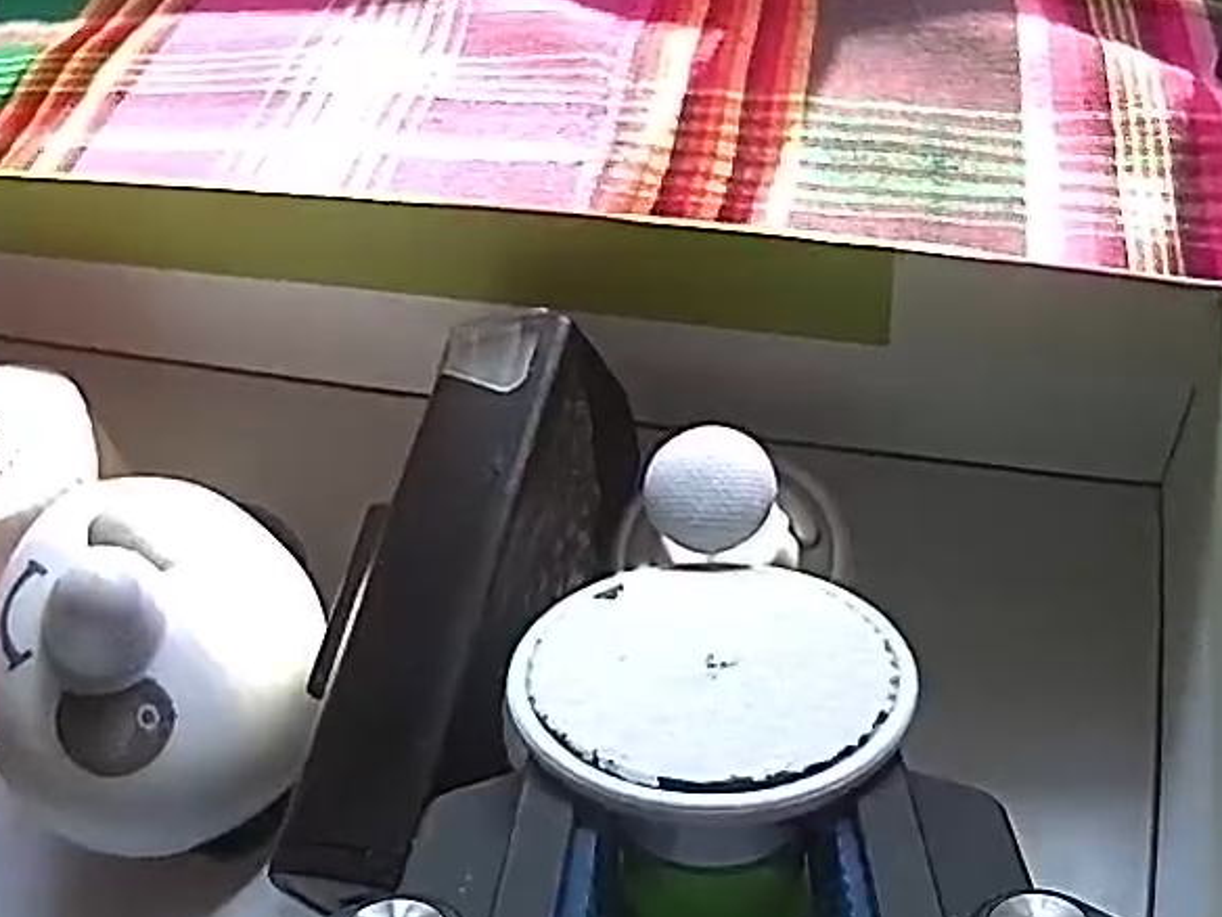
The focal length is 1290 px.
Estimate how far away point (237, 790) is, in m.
0.126
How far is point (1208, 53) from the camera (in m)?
0.219
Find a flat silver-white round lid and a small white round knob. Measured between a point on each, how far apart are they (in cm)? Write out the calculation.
Flat silver-white round lid: pixel (708, 694), depth ≈ 10.3 cm
Small white round knob: pixel (708, 497), depth ≈ 12.0 cm
Offset across the image ≈ 1.4 cm
Depth offset = 12.0 - 10.3 = 1.7 cm
Total distance = √(offset across the image² + depth offset²) = √(1.4² + 1.7²) = 2.2 cm
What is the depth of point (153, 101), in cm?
22.7
